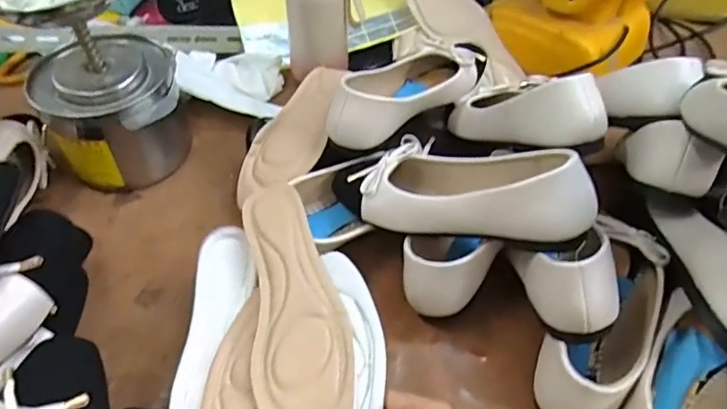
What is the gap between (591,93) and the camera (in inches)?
17.71

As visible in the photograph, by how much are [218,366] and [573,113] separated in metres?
0.350

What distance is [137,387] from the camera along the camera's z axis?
0.439 meters

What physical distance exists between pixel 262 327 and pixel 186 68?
0.390 metres

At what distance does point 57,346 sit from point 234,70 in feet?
1.352

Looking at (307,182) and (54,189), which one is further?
(54,189)

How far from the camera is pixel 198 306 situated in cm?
45.2

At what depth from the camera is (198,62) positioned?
0.677 m

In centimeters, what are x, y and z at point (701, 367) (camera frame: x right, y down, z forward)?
(27.8, 13.4, 44.0)

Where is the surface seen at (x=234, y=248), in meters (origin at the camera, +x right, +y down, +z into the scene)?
(-0.113, 0.039, 0.472)

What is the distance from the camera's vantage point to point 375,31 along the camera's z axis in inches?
29.25

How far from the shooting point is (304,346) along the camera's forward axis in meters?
0.393

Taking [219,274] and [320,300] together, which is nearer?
[320,300]

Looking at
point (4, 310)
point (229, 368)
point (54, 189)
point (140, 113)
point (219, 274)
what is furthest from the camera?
point (54, 189)

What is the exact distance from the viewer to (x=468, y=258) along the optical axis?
43.3cm

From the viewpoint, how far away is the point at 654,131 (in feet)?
1.510

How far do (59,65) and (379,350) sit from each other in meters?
0.435

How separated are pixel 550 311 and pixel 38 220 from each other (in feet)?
1.281

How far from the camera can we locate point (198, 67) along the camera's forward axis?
0.673 metres

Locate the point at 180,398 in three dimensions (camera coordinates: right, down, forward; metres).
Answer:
(-0.138, 0.147, 0.405)

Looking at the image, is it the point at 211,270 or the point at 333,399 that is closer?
the point at 333,399

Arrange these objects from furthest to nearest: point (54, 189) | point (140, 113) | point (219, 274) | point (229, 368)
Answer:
point (54, 189) → point (140, 113) → point (219, 274) → point (229, 368)

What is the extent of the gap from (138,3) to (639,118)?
698mm
